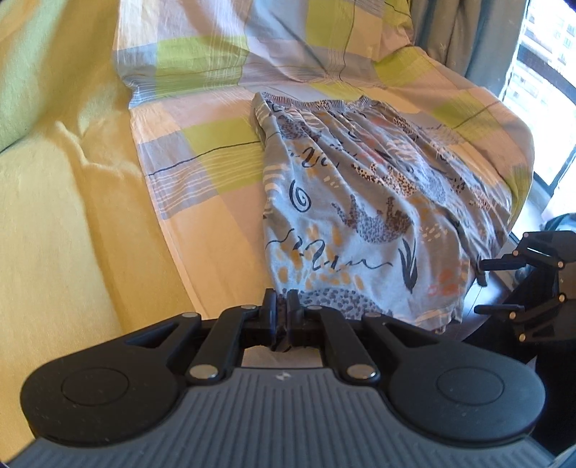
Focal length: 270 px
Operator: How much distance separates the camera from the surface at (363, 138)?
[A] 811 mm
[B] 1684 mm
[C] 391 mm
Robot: [C]
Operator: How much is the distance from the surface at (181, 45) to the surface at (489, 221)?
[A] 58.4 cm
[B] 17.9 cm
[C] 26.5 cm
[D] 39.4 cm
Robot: [A]
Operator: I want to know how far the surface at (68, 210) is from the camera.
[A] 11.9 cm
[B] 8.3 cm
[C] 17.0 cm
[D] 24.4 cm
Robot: [D]
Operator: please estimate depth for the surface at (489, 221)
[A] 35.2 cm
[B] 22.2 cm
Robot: [A]
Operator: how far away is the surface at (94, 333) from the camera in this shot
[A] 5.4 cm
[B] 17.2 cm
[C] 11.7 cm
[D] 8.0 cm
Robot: [B]
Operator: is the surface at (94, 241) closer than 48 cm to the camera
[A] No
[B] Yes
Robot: [B]
